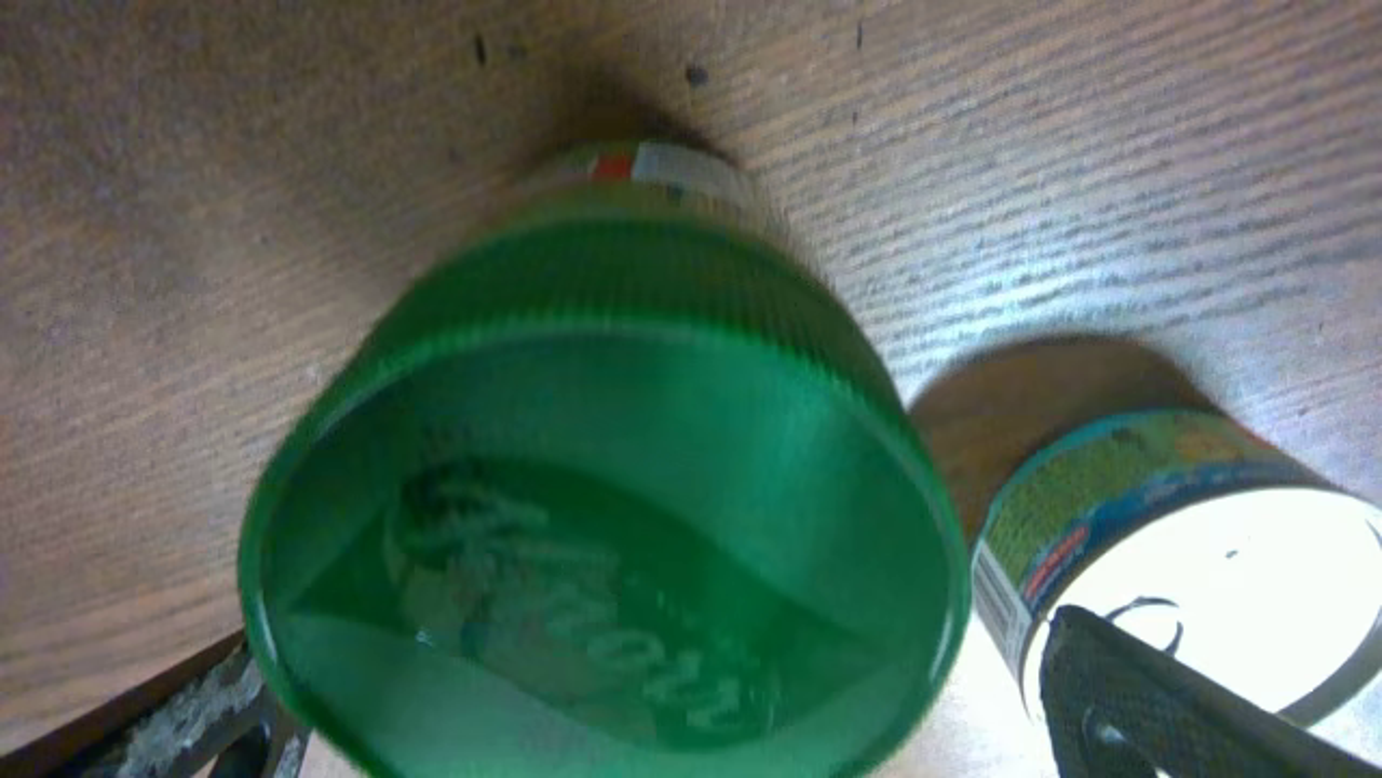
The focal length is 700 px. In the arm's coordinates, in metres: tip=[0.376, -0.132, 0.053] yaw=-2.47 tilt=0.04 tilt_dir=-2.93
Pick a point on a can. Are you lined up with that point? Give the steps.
Can: pixel (1162, 526)
Spot straight below the gripper: (675, 426)
Error right in the picture ≈ 0.087 m
Error up in the picture ≈ -0.004 m
Picture right, in the arm's axes = (cos(yaw), sin(yaw)) = (cos(-2.47), sin(-2.47)) = (-0.783, -0.622)
Picture up, in the arm's axes = (-sin(yaw), cos(yaw)) = (0.622, -0.783)
Move = error right * picture right + error up * picture up = 0.087 * (-0.783, -0.622) + (-0.004) * (0.622, -0.783) = (-0.071, -0.051) m
Goal = tip + move = (0.376, -0.132) + (-0.071, -0.051) = (0.305, -0.183) m
Distance to move = sqrt((-0.071)^2 + (-0.051)^2) = 0.087 m
Lined up (within 0.02 m)? 0.087 >= 0.02, so no
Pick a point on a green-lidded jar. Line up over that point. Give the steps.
Green-lidded jar: pixel (607, 569)
Spot straight below the gripper: (675, 426)
Error right in the picture ≈ -0.007 m
Error up in the picture ≈ 0.031 m (as if seen from straight overhead; perspective puts the point's pixel below the landing spot)
Picture right, in the arm's axes = (cos(yaw), sin(yaw)) = (cos(-2.47), sin(-2.47)) = (-0.783, -0.622)
Picture up, in the arm's axes = (-sin(yaw), cos(yaw)) = (0.622, -0.783)
Move = error right * picture right + error up * picture up = -0.007 * (-0.783, -0.622) + 0.031 * (0.622, -0.783) = (0.025, -0.020) m
Goal = tip + move = (0.376, -0.132) + (0.025, -0.020) = (0.401, -0.152) m
Distance to move = sqrt(0.025^2 + (-0.020)^2) = 0.032 m
Lined up before moving (within 0.02 m)? 0.032 >= 0.02, so no
